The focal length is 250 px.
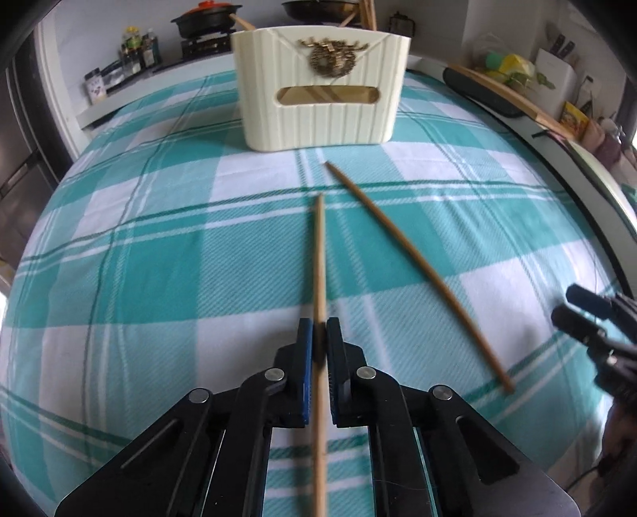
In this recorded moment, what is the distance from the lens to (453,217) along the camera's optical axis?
18.0 cm

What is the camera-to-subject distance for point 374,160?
219mm

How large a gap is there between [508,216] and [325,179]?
18.4cm

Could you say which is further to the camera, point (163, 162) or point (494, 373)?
point (163, 162)

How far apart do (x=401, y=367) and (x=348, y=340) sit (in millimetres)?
32

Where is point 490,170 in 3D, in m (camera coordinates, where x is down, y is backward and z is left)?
(-0.114, -0.230, -0.213)

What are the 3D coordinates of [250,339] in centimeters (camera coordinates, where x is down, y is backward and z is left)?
(4.1, -12.4, 3.5)

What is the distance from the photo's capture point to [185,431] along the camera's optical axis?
1.85 inches

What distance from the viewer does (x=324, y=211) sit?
17.6 cm

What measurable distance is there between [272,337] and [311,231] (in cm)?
7.6

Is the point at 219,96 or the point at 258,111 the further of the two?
the point at 219,96

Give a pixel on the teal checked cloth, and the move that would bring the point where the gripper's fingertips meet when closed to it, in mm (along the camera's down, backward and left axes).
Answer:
(159,254), offset (-42, -23, 114)

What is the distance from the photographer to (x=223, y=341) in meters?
0.123

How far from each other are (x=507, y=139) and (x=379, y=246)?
0.396 m

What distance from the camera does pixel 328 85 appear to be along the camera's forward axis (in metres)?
0.172

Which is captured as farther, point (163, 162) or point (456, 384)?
point (163, 162)

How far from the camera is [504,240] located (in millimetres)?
169

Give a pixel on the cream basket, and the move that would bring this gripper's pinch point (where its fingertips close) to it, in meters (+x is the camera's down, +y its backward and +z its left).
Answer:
(318, 119), offset (-0.169, -0.070, -0.002)

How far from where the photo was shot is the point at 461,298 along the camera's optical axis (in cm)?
13.9
